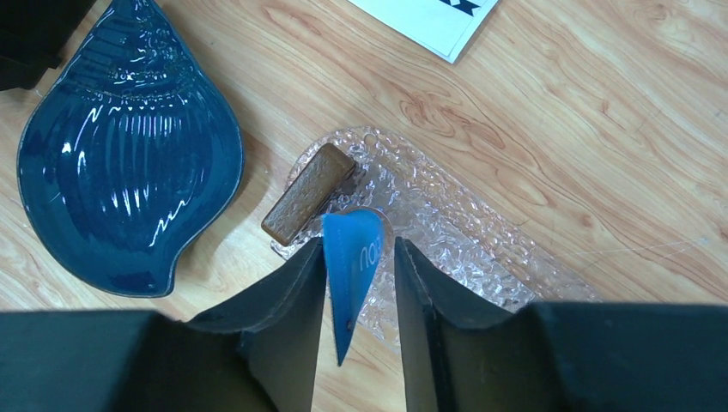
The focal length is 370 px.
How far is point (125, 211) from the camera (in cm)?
26.3
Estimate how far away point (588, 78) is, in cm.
26.4
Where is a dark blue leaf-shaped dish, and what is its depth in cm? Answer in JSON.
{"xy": [130, 152], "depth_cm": 26.3}
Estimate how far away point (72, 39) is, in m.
0.285
